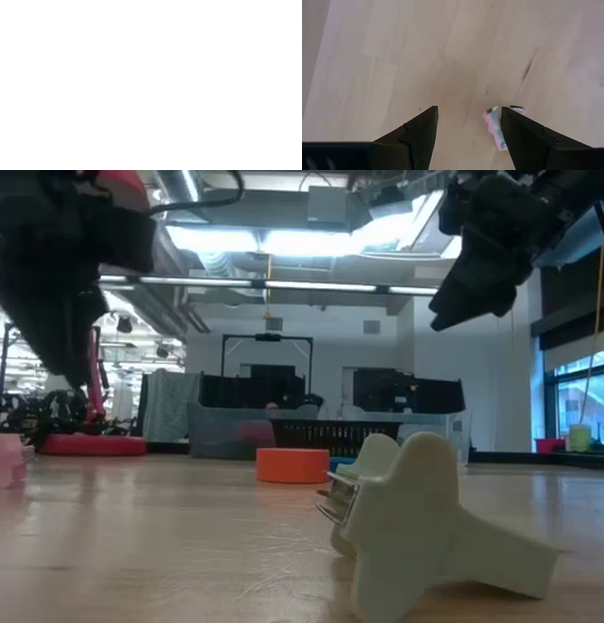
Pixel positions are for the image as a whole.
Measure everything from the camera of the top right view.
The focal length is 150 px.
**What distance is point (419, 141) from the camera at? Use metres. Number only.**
0.068

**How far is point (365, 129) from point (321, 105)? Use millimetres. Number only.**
61

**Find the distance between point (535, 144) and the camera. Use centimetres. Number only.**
6.7

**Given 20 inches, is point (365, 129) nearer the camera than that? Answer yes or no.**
Yes

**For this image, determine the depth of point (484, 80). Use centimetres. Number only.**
18.4

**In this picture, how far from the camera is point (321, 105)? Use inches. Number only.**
7.3

